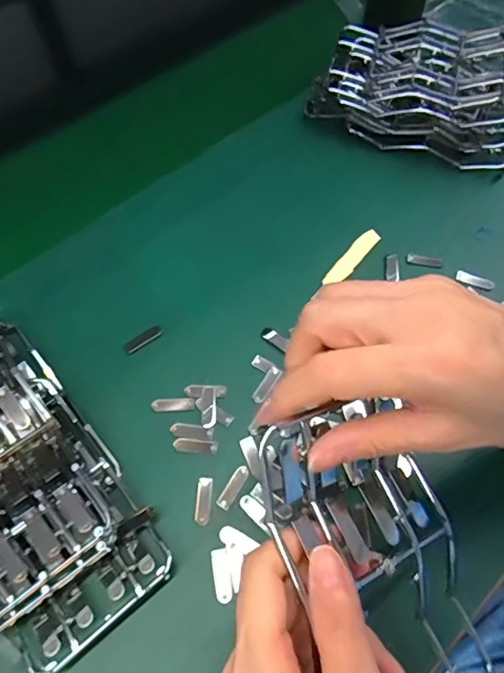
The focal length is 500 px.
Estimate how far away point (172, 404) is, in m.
0.335
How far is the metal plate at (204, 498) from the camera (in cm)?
30.8
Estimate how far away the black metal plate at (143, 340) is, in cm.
36.3
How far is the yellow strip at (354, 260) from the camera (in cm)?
40.0
